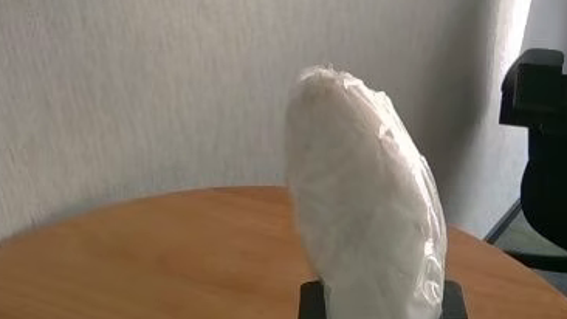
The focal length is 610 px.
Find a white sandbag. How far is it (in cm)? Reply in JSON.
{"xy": [369, 212], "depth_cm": 16.3}
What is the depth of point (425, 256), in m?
0.161
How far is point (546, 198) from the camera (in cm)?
105.9
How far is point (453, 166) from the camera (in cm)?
131.9
